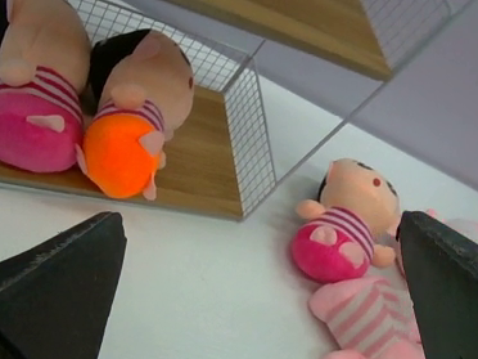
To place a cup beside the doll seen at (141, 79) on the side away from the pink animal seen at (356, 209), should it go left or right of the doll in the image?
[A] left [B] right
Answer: [A]
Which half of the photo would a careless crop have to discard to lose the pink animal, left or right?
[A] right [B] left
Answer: [A]
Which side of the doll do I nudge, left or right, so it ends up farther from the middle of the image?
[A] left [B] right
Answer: [B]
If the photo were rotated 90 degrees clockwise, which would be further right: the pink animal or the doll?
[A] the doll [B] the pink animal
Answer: [A]
